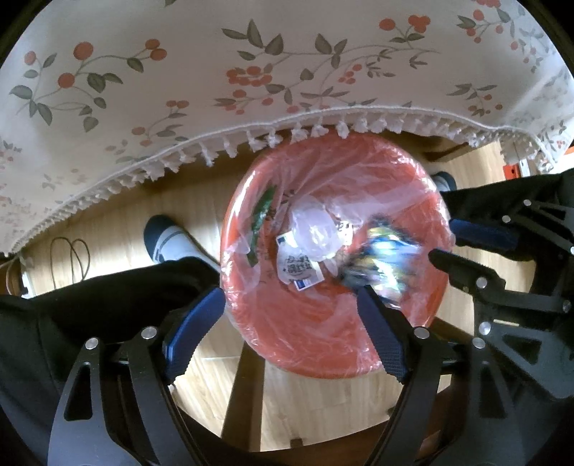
Measured from the camera, the spot at pixel (x=202, y=203) is 50.3cm away.
The depth at the spot at pixel (x=254, y=111) is 14.9cm.
In camera coordinates, the spot at pixel (x=261, y=133) has a depth of 18.3cm.
Of the spot at pixel (x=104, y=225) and the spot at pixel (x=299, y=302), the one with the larger depth is the spot at pixel (x=104, y=225).
